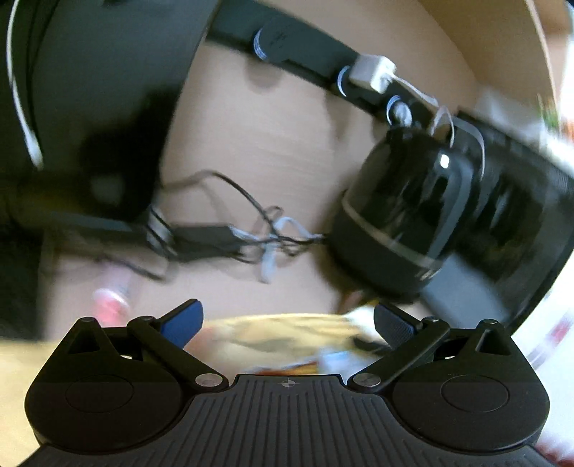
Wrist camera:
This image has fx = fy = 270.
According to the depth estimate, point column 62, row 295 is 23.0 centimetres from the camera.
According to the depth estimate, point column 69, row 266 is 26.8 centimetres from the camera.
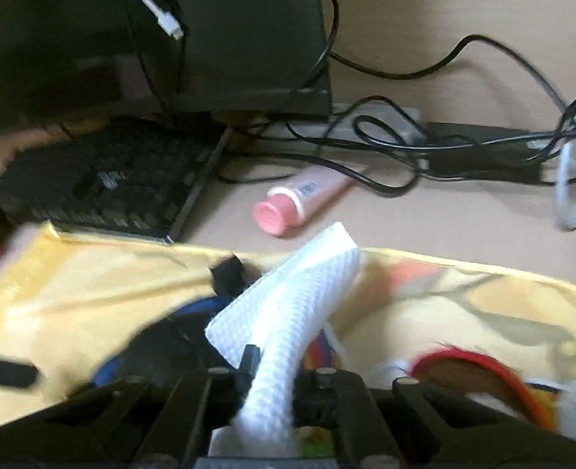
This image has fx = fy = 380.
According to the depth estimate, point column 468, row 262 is 23.3 centimetres from the camera.
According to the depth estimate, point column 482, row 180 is 31.1 centimetres from the camera.
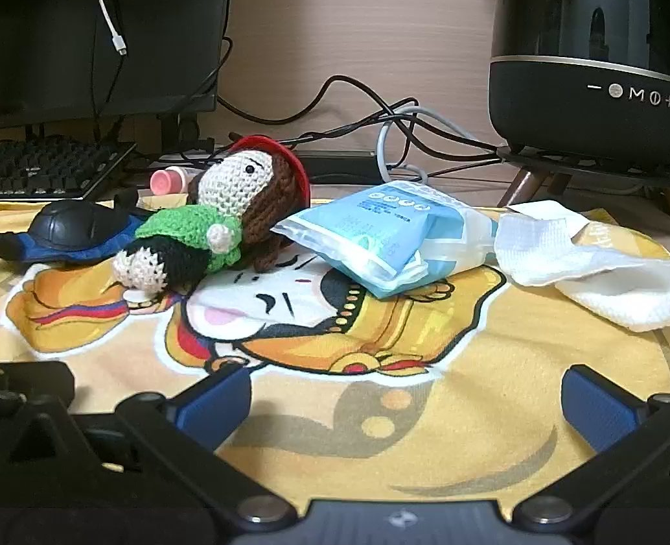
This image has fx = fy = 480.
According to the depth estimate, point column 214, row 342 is 20.8 centimetres from the camera.
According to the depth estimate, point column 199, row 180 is 29.7 centimetres from the camera.
